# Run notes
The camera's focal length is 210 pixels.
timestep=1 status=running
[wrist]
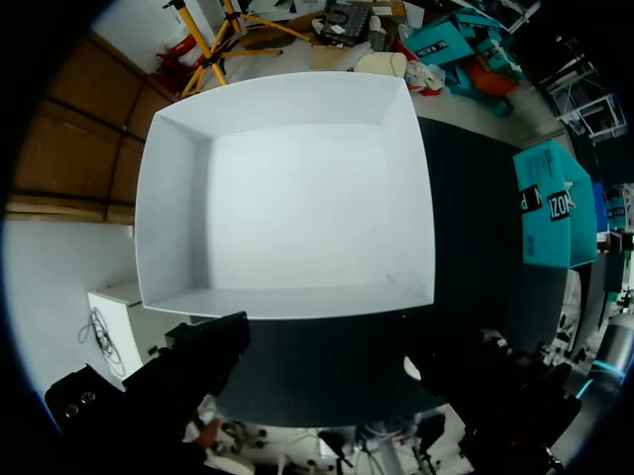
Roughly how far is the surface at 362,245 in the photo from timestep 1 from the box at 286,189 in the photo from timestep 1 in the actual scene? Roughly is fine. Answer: 157 mm
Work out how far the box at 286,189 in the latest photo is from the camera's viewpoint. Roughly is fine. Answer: 340 mm
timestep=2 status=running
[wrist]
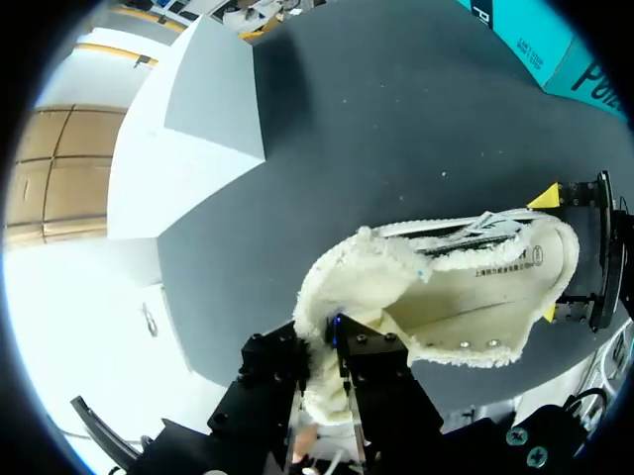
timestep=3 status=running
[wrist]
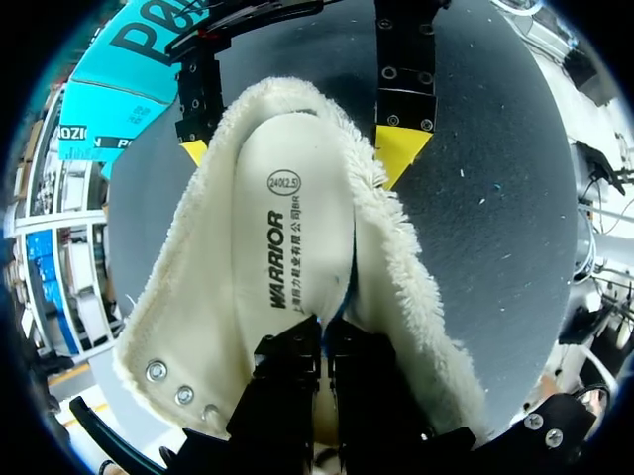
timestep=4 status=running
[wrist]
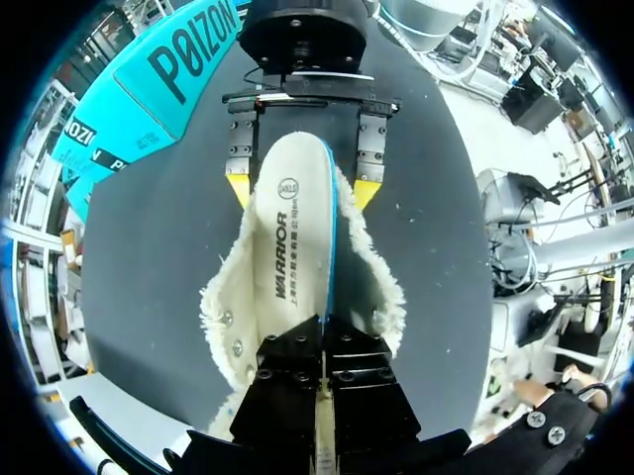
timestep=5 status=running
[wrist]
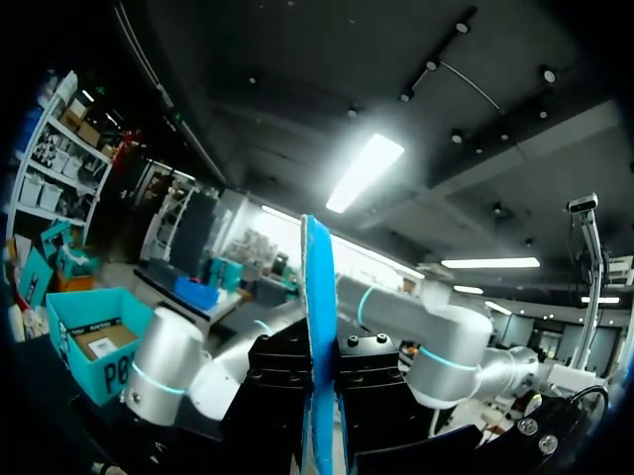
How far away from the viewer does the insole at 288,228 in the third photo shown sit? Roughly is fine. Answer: 94 mm
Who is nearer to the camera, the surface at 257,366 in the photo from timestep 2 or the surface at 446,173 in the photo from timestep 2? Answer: the surface at 257,366 in the photo from timestep 2
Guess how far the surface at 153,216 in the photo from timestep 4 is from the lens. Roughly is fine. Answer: 187 mm
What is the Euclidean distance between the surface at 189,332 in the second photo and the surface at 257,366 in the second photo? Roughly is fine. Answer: 424 mm
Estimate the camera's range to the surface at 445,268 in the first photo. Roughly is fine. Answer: 347 mm
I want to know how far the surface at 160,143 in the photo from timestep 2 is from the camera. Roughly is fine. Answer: 124 mm
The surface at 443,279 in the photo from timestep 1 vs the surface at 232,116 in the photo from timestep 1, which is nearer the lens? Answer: the surface at 232,116 in the photo from timestep 1
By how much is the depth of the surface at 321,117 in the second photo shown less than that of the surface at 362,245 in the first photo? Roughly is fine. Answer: 137 mm
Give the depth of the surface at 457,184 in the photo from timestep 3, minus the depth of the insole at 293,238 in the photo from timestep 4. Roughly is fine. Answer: -29 mm
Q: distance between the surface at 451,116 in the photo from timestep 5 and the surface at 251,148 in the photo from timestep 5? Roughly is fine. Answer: 3749 mm
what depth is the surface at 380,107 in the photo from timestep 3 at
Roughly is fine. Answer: 55 mm
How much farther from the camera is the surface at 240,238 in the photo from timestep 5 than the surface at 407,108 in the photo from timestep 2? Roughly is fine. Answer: 4875 mm
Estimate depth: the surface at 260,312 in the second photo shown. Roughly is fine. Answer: 261 mm
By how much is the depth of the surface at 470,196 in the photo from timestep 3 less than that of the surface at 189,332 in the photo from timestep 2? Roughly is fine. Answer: 274 mm
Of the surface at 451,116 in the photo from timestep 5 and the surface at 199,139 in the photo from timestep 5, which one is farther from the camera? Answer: the surface at 199,139 in the photo from timestep 5
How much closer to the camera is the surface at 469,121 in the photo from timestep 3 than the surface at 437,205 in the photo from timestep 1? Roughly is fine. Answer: 263 mm
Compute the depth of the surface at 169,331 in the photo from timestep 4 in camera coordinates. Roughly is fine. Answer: 166 mm
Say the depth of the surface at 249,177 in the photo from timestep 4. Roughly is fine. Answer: 143 mm
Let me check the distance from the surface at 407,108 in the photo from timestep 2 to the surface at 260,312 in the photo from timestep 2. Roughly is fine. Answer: 301 mm
